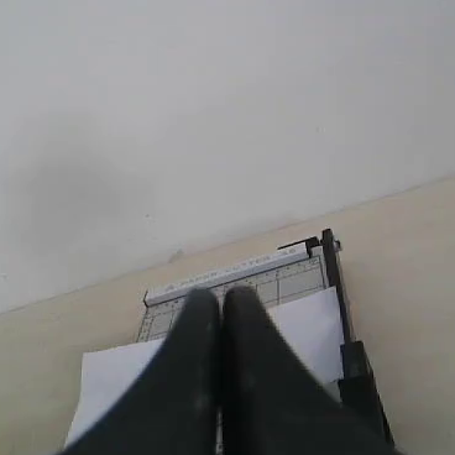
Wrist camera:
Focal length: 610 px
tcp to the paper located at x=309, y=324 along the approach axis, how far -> About 28.7cm.
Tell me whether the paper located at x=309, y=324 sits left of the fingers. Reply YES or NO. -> NO.
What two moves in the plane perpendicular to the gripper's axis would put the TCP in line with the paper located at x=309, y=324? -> Right by 6.8cm; down by 19.9cm.
